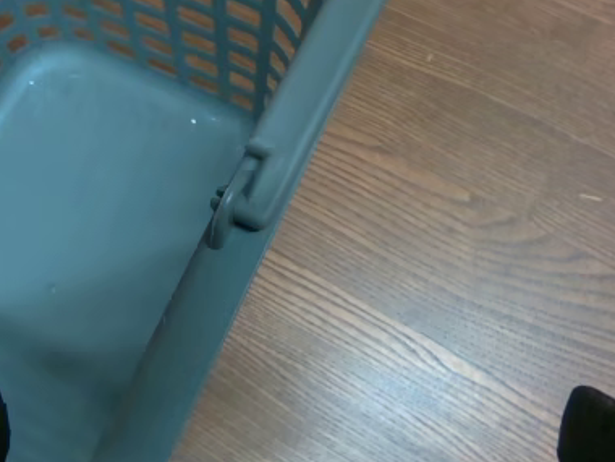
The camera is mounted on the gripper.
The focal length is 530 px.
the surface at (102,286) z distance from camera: 376 millimeters
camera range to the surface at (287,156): 138 millimeters
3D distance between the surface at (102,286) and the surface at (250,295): 109 millimeters
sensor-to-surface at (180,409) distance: 124 millimeters
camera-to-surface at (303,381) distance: 393 millimeters
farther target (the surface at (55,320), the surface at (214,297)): the surface at (55,320)
